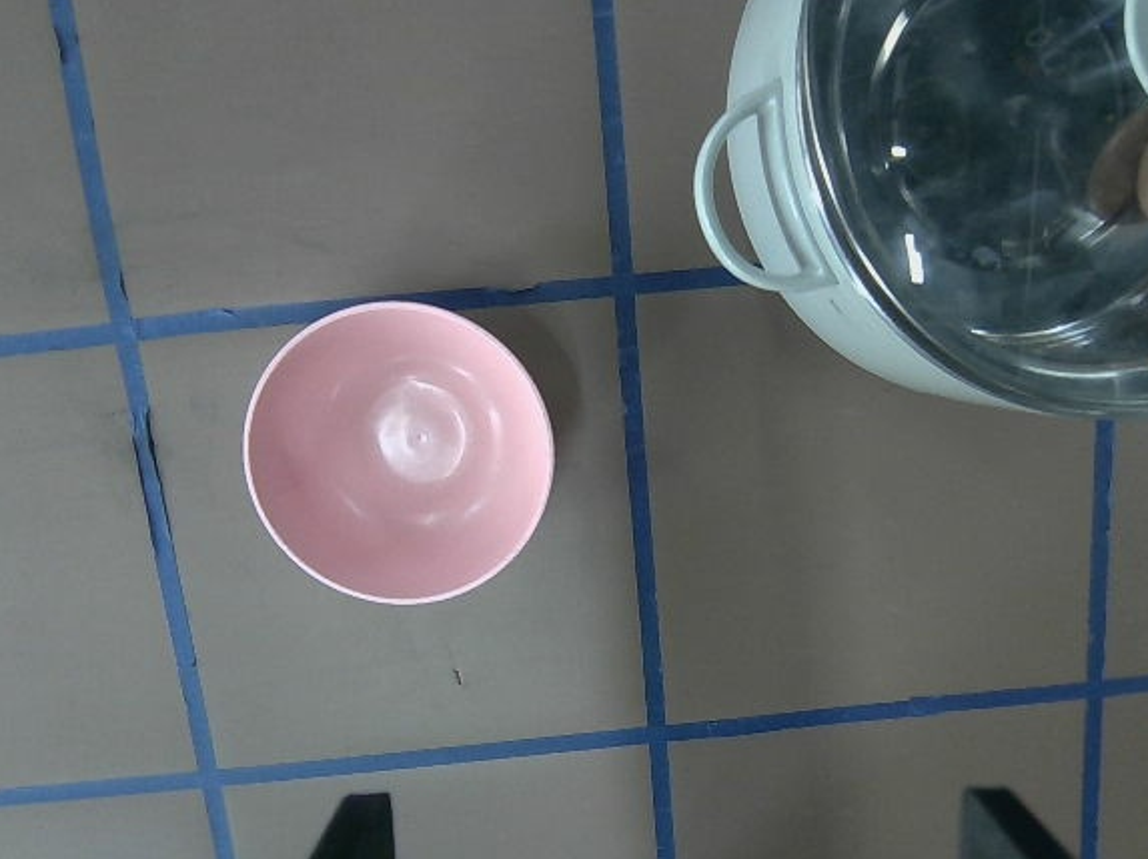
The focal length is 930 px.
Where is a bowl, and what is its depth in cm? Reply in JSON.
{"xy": [399, 441], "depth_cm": 44.9}
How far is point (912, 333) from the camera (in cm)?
32.7
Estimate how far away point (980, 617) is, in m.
0.490
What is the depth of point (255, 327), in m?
0.444
